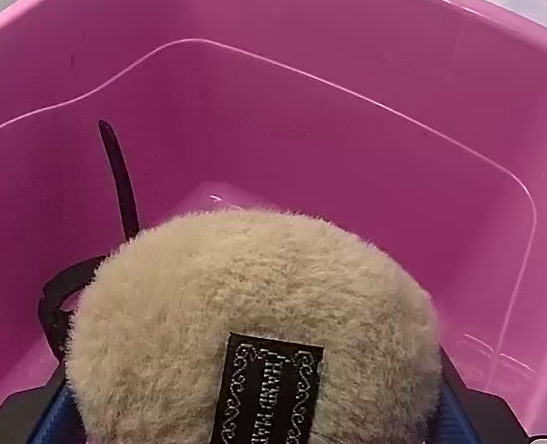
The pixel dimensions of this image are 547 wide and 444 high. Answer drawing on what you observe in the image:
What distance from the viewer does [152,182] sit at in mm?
316

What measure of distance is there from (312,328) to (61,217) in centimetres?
21.6

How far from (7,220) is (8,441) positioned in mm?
190

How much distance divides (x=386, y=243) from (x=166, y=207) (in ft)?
0.477

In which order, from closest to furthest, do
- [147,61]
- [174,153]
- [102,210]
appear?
1. [147,61]
2. [102,210]
3. [174,153]

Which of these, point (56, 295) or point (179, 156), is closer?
point (56, 295)

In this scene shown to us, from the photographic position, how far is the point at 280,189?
1.050ft

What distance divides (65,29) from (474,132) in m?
0.192

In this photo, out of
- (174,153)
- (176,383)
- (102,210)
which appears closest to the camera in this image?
(176,383)

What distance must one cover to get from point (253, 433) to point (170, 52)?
23.5 cm

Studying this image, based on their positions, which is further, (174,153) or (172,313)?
(174,153)

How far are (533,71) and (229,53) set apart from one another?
0.517ft

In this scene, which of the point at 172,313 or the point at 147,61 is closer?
the point at 172,313

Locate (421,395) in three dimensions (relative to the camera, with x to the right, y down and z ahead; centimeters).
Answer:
(2.9, 3.3, 9.3)

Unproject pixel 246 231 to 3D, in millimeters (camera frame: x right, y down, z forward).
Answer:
(-5, 2, 100)

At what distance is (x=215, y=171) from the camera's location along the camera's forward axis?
0.339 meters

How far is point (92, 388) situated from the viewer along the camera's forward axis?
0.292ft

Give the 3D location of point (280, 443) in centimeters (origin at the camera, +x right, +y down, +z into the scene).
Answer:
(0.1, 3.9, 8.5)

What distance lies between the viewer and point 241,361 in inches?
3.43

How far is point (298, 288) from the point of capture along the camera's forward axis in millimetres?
93

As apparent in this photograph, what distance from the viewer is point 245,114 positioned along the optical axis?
0.289 meters

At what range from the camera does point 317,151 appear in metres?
0.278

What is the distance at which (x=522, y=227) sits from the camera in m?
0.206
